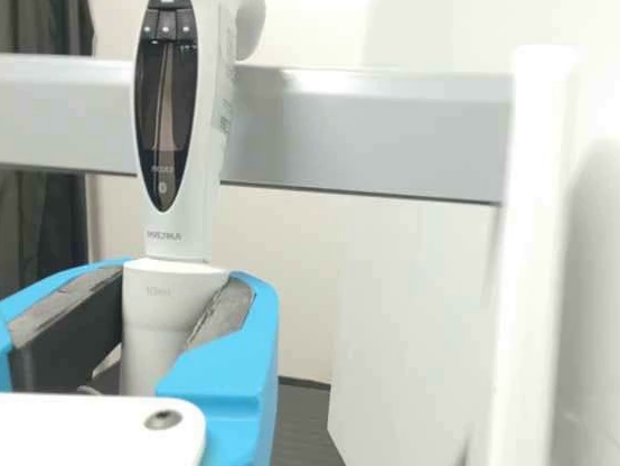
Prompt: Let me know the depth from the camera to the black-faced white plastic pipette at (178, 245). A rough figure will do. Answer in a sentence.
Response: That's 122 mm.

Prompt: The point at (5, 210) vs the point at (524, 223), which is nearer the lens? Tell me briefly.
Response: Should be the point at (524, 223).

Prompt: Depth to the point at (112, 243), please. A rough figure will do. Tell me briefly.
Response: Roughly 1075 mm from the viewpoint.

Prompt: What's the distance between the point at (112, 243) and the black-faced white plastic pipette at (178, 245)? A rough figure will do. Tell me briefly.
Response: ~1031 mm

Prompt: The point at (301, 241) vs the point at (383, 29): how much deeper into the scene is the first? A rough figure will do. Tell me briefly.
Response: Approximately 585 mm.

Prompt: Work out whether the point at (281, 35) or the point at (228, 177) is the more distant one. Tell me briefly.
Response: Probably the point at (281, 35).

